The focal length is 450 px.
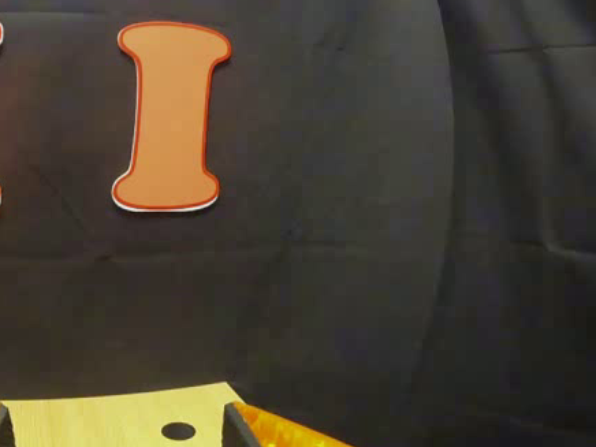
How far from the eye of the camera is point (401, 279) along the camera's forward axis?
73.5 centimetres

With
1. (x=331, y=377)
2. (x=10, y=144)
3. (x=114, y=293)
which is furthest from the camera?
(x=331, y=377)

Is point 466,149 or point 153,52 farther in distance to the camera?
point 466,149

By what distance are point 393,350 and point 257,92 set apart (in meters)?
0.523

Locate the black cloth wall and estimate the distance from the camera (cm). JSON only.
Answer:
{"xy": [326, 264], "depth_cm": 72.3}

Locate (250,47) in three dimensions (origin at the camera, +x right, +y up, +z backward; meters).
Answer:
(-0.052, 0.305, -0.630)

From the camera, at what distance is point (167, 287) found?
0.621 m

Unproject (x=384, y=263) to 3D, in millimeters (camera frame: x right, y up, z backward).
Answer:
(150, -72, -731)

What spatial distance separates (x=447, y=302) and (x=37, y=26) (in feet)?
2.576

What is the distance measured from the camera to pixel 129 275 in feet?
1.910

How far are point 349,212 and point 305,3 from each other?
0.412 metres

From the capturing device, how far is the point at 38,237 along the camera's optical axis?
1.628ft

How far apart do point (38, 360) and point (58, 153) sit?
35.4 centimetres

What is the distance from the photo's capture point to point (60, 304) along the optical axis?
1.758 feet

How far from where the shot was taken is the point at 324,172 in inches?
28.07

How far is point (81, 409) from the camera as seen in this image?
0.571 meters

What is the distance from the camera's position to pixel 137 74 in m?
0.528

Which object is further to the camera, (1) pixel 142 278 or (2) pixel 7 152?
(1) pixel 142 278
